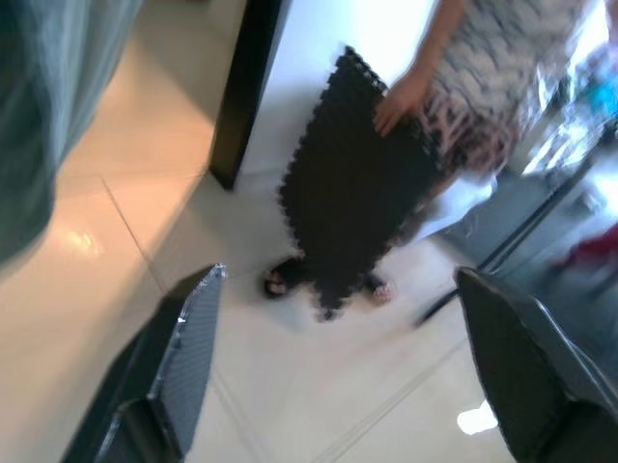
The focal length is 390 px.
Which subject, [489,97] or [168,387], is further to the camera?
[489,97]

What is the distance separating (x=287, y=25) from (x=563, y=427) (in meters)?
1.21

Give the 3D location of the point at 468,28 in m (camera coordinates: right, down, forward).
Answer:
(0.351, -0.424, 0.835)

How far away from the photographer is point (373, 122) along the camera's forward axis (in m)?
0.91

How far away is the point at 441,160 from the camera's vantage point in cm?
80.5

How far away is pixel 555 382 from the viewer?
7.0 centimetres

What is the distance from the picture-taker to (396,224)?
0.87 m

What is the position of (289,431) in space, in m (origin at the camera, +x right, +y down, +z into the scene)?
(-0.042, 0.499, 0.928)

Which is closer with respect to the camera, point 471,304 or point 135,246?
point 471,304

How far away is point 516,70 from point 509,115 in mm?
101

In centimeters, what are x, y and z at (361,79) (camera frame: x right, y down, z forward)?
(13.3, -35.1, 93.9)

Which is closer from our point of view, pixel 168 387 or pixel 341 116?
pixel 168 387

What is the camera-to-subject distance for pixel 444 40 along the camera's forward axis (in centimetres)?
81.7

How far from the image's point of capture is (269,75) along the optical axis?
1.21 meters

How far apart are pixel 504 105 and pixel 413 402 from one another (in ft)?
2.76

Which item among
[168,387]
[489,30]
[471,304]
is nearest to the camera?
[168,387]

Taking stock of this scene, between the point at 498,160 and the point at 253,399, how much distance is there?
87.4 cm

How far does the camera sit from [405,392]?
1.14 meters

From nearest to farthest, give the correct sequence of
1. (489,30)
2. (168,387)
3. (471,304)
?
(168,387) < (471,304) < (489,30)

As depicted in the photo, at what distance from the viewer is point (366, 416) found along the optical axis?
103.3 cm

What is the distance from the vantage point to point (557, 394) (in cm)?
7.0

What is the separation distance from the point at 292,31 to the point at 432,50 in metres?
0.48

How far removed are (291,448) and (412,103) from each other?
2.738ft
